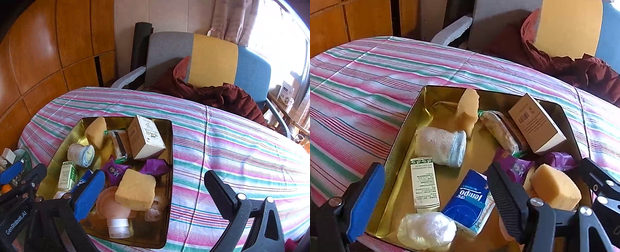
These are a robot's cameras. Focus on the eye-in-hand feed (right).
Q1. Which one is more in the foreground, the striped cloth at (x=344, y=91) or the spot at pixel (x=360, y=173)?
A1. The spot at pixel (x=360, y=173)

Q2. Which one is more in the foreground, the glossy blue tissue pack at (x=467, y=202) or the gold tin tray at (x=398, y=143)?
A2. The glossy blue tissue pack

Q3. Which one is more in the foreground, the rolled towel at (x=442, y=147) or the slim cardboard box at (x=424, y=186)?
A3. The slim cardboard box

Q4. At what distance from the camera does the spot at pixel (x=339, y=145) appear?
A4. 26.9 centimeters

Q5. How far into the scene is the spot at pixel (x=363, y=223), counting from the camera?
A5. 6.8 centimeters

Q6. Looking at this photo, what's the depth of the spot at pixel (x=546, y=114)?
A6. 27.4 centimeters

